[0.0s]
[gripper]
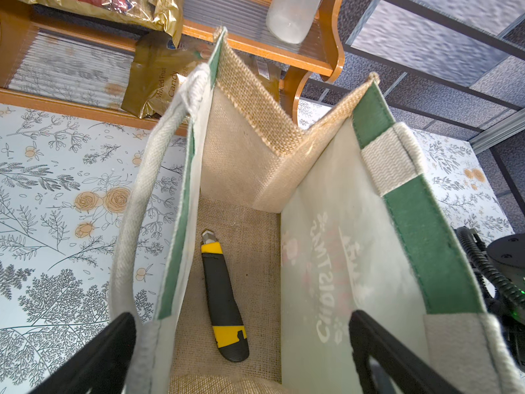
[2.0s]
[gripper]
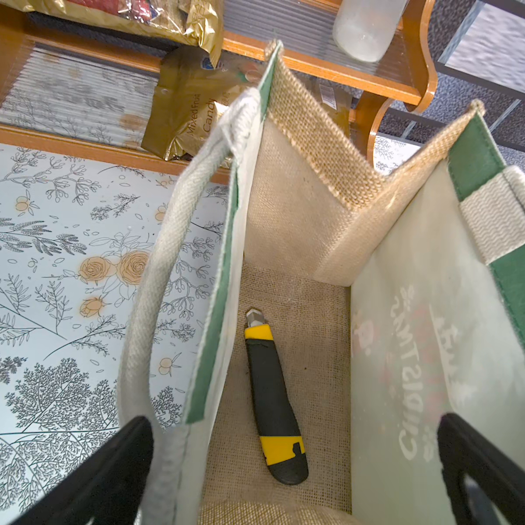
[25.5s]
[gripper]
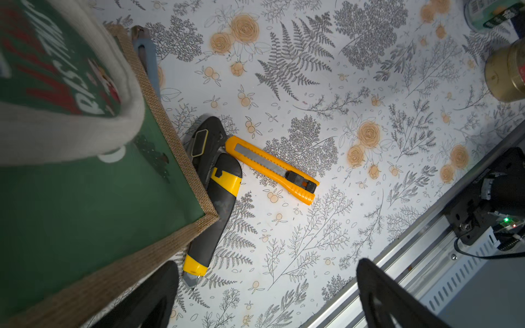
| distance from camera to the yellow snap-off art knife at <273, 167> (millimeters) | 257 |
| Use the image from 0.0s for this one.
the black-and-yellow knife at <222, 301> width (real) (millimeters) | 33 |
